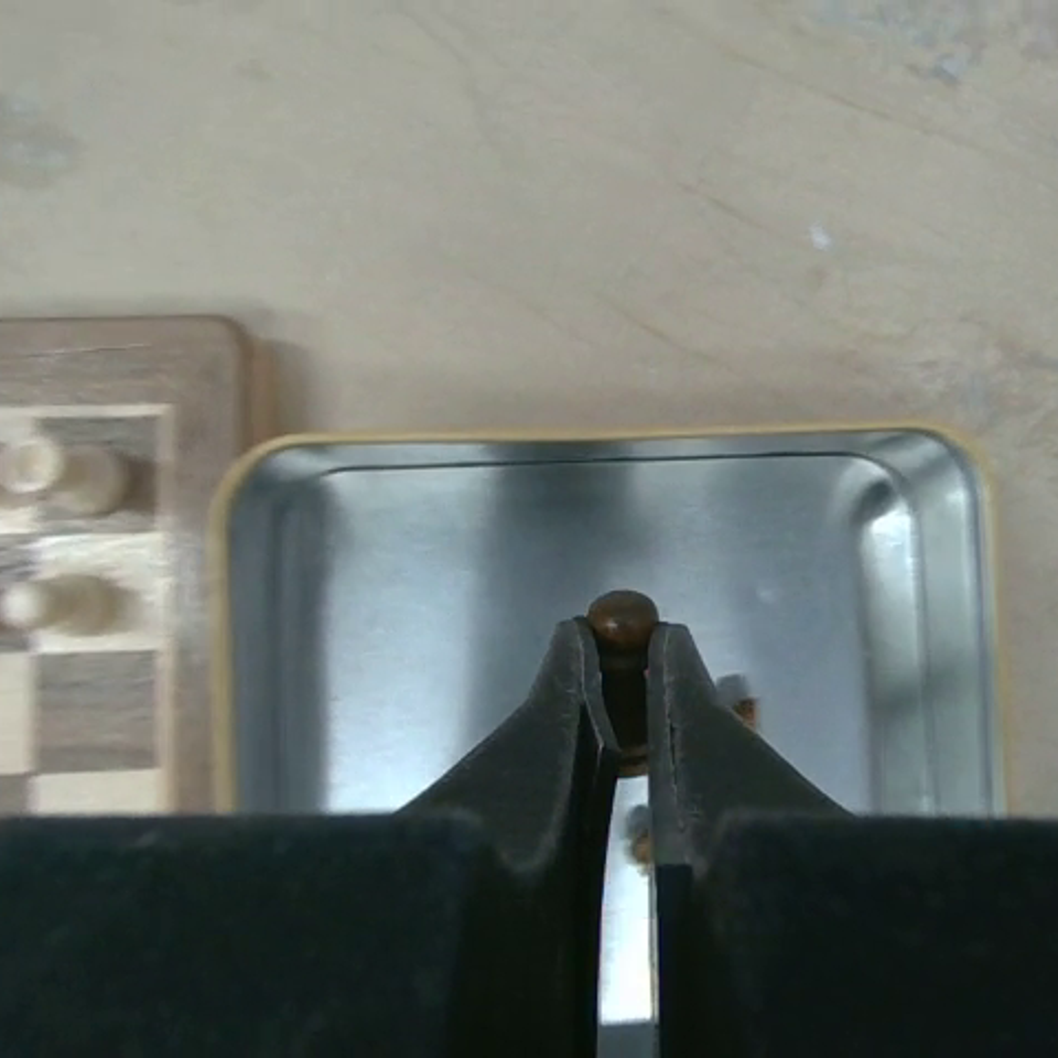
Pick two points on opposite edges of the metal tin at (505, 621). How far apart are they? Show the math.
Actual span ≈ 18.2 cm
Endpoints: (228, 621), (992, 621)
Apparent span = 992 − 228 = 764 px
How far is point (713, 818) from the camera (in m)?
0.07
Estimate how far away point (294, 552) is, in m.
0.26
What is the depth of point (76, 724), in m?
0.24
